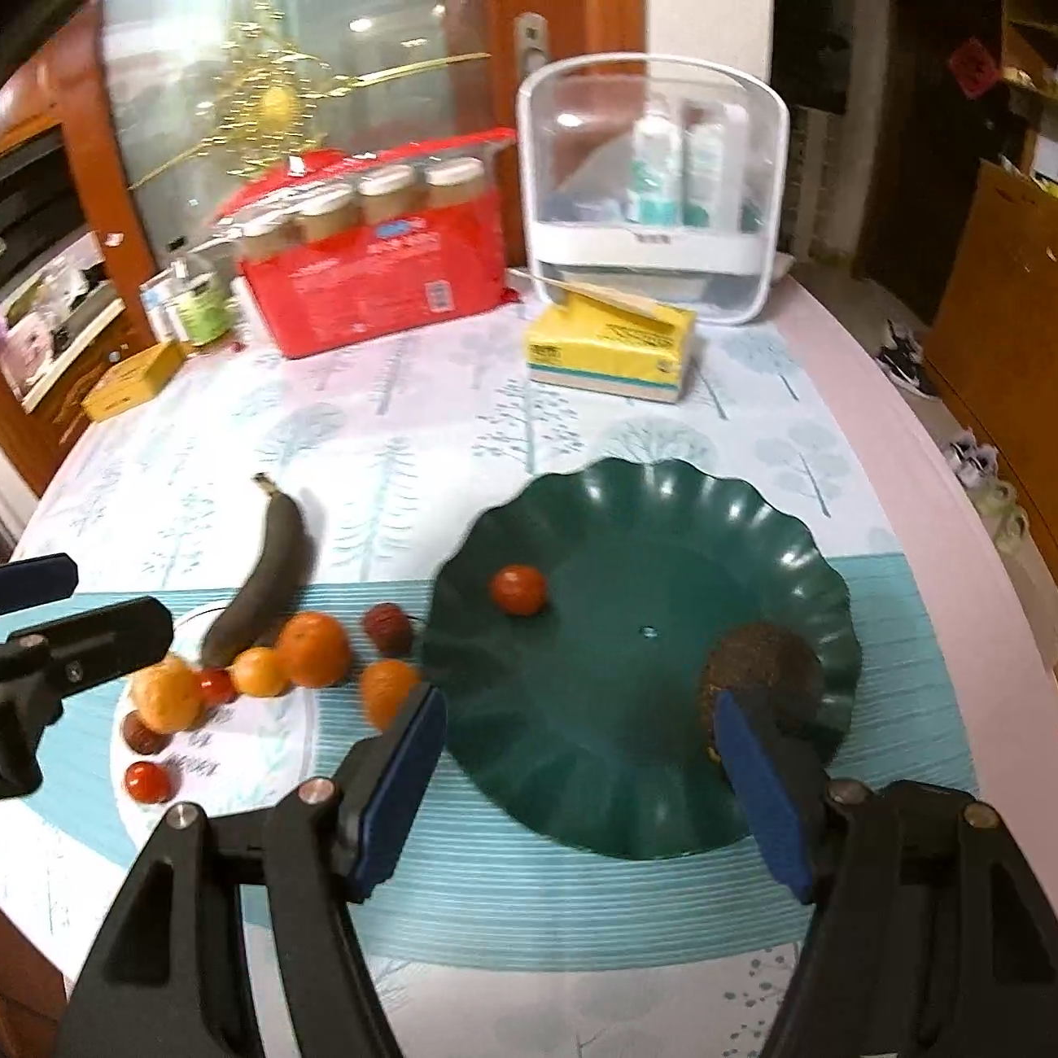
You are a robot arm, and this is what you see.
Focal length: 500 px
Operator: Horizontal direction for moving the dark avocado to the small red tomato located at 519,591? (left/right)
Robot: left
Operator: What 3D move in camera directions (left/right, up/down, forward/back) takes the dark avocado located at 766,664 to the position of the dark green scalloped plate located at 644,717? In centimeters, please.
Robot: left 4.8 cm; down 3.5 cm; forward 4.2 cm
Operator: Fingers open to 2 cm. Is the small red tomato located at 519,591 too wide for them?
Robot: yes
